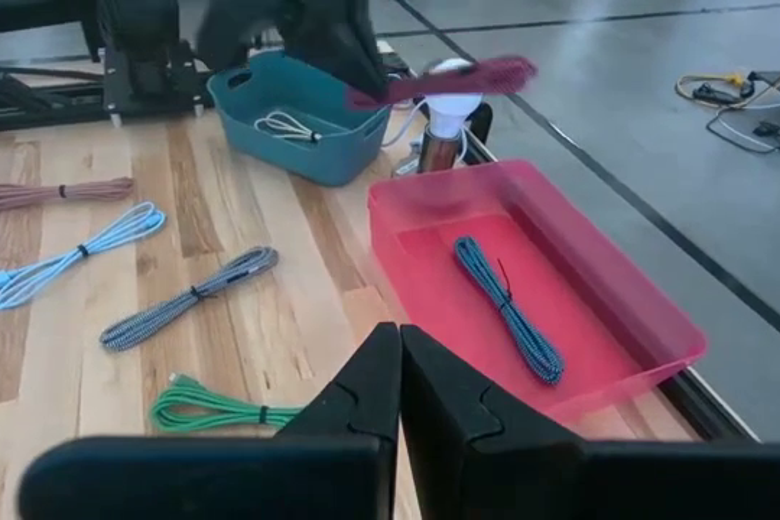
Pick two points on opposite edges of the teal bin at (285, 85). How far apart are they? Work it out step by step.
Real size ≈ 22.0 cm
Edges: (212, 77), (375, 158)
Size in the image = √((375 − 212)² + (158 − 77)²) = 182 px
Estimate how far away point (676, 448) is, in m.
0.036
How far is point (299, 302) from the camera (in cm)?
42.9
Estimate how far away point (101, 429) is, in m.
0.337
